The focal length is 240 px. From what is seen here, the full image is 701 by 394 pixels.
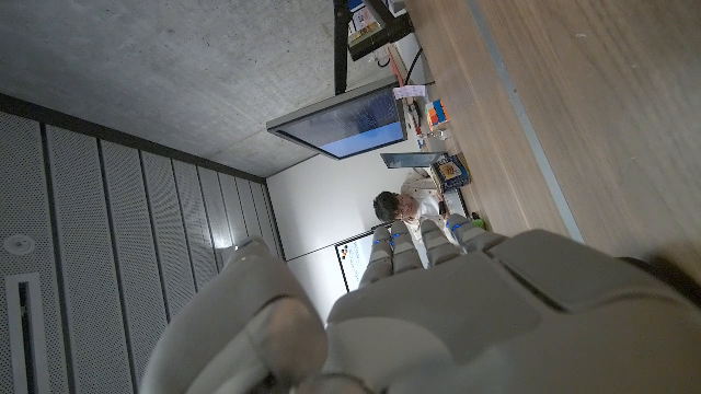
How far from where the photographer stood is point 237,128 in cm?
174.5

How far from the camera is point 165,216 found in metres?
1.495

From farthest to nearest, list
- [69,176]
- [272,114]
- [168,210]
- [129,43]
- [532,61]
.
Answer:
1. [272,114]
2. [168,210]
3. [69,176]
4. [129,43]
5. [532,61]

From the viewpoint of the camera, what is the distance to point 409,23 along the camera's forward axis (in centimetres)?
62.6

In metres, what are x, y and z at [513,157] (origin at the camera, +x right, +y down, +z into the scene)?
(0.208, -0.062, 0.312)

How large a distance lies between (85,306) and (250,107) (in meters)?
1.226

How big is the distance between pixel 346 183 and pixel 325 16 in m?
1.429

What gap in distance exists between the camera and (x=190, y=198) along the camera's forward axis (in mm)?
1701

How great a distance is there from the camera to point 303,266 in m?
2.482

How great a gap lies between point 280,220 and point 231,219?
626mm

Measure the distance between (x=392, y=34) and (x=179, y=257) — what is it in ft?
5.243

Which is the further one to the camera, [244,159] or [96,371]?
[244,159]

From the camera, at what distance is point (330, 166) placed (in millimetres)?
2515

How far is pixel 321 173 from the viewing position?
8.311 ft

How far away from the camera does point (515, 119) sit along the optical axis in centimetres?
27.8

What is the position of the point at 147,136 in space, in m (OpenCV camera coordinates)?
(-1.271, -0.417, 1.510)

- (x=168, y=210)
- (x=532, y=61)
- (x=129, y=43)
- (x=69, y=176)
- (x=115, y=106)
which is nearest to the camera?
(x=532, y=61)

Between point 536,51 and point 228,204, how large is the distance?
7.176 ft

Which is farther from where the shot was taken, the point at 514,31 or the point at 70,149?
the point at 70,149

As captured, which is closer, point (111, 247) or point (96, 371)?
point (96, 371)

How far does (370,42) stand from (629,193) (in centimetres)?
65.0

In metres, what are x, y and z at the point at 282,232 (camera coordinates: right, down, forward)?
(-0.738, 0.228, 2.576)

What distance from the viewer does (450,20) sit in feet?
1.189
